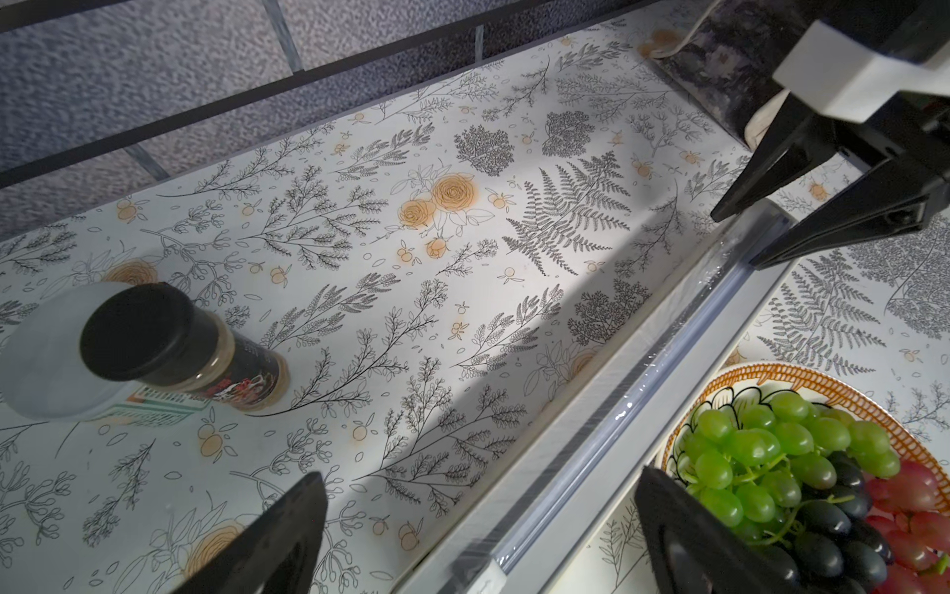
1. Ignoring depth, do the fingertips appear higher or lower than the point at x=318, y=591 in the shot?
higher
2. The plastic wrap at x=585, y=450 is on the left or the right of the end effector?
right
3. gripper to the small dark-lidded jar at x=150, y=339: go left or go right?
left
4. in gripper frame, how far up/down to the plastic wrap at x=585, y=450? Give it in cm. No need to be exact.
down 6 cm
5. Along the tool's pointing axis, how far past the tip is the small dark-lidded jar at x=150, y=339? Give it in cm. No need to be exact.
about 5 cm
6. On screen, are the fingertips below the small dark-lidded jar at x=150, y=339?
yes
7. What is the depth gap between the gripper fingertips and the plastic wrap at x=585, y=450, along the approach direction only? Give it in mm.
about 57 mm
